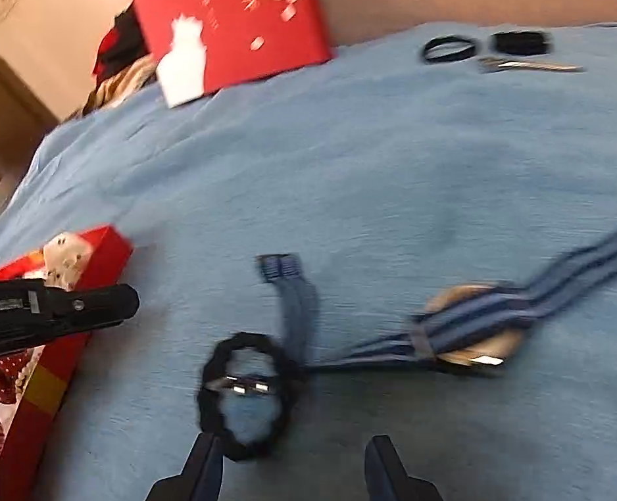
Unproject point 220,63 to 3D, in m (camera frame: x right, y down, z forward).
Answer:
(-0.102, -0.233, 0.450)

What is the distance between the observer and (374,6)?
43.5 cm

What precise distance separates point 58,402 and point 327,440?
19.0 cm

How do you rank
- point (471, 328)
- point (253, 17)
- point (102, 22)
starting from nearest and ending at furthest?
point (471, 328), point (253, 17), point (102, 22)

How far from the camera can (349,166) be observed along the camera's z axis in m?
0.246

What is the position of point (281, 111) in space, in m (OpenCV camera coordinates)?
(-0.022, -0.122, 0.336)

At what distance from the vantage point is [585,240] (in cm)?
15.4

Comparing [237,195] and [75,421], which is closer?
[75,421]

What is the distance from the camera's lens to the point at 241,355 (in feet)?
0.586

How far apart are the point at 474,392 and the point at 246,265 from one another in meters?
0.142

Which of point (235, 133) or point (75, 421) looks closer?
point (75, 421)

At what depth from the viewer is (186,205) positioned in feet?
0.995

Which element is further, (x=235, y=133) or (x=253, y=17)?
(x=253, y=17)

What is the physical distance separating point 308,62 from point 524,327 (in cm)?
36.9

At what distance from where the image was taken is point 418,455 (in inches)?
4.94

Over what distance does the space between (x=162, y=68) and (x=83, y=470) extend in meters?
0.486

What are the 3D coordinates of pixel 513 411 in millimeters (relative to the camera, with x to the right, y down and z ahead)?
(74, 54, 123)

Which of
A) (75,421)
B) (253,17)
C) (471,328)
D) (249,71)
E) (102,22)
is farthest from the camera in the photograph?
(102,22)

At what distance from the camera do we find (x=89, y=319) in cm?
15.9

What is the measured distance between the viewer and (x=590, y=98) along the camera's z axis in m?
0.215

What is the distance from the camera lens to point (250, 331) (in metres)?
0.195

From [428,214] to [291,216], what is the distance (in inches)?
3.20

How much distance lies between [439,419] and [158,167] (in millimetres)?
332
